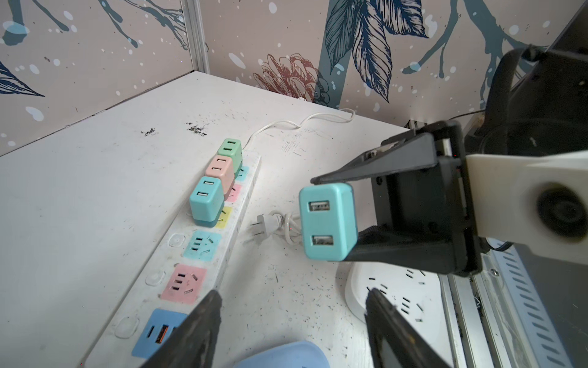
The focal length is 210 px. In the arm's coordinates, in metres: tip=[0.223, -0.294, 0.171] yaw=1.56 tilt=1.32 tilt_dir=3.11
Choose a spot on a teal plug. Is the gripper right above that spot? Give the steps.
Teal plug: pixel (327, 221)
Going straight down, the gripper lands at: (278, 362)
Error right in the image ≈ 0.021 m
Error up in the image ≈ 0.035 m
Image right, in the arm's axes = (cos(yaw), sin(yaw)) = (cos(1.56), sin(1.56)) = (0.011, 1.000)
Image up, in the arm's axes = (-sin(yaw), cos(yaw)) = (-1.000, 0.011)
Move = error right · image right + error up · image up = 0.021 · (0.011, 1.000) + 0.035 · (-1.000, 0.011) = (-0.035, 0.021) m
Target = tip + move = (0.223, -0.294) + (-0.035, 0.021) = (0.188, -0.273) m
Length of the move = √((-0.035)² + 0.021²) = 0.041 m
Lined up (within 0.02 m)? 0.041 ≥ 0.02, so no
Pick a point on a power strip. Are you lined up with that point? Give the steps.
Power strip: pixel (236, 220)
Going straight down, the gripper lands at: (278, 362)
Error right in the image ≈ -0.062 m
Error up in the image ≈ 0.139 m
Image right, in the arm's axes = (cos(yaw), sin(yaw)) = (cos(1.56), sin(1.56)) = (0.011, 1.000)
Image up, in the arm's axes = (-sin(yaw), cos(yaw)) = (-1.000, 0.011)
Move = error right · image right + error up · image up = -0.062 · (0.011, 1.000) + 0.139 · (-1.000, 0.011) = (-0.140, -0.060) m
Target = tip + move = (0.223, -0.294) + (-0.140, -0.060) = (0.083, -0.354) m
Length of the move = √((-0.140)² + (-0.060)²) = 0.152 m
Lined up (within 0.02 m)? 0.152 ≥ 0.02, so no
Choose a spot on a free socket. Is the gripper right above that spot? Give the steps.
Free socket: pixel (201, 243)
Going straight down, the gripper lands at: (278, 362)
Error right in the image ≈ -0.096 m
Error up in the image ≈ 0.103 m
Image right, in the arm's axes = (cos(yaw), sin(yaw)) = (cos(1.56), sin(1.56)) = (0.011, 1.000)
Image up, in the arm's axes = (-sin(yaw), cos(yaw)) = (-1.000, 0.011)
Move = error right · image right + error up · image up = -0.096 · (0.011, 1.000) + 0.103 · (-1.000, 0.011) = (-0.104, -0.095) m
Target = tip + move = (0.223, -0.294) + (-0.104, -0.095) = (0.119, -0.389) m
Length of the move = √((-0.104)² + (-0.095)²) = 0.141 m
Lined up (within 0.02 m)? 0.141 ≥ 0.02, so no
